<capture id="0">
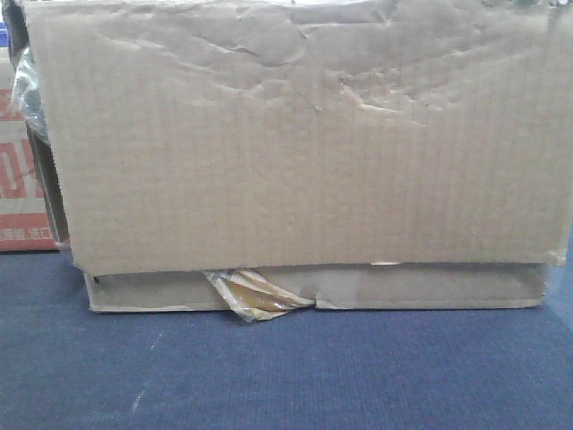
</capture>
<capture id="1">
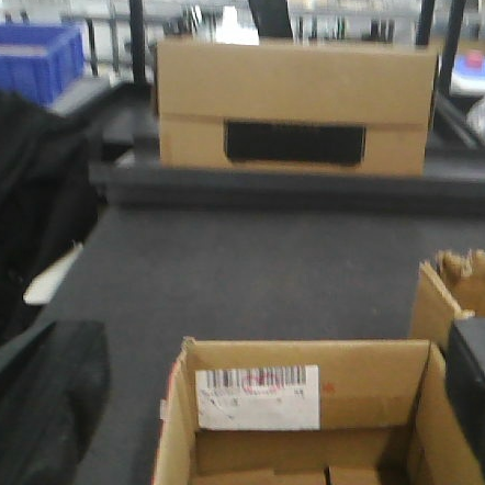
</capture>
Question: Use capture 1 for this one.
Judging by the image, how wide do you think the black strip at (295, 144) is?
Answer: 6.2cm, roughly.

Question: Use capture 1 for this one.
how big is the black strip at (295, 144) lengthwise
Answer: I'd put the black strip at (295, 144) at 23.8cm.

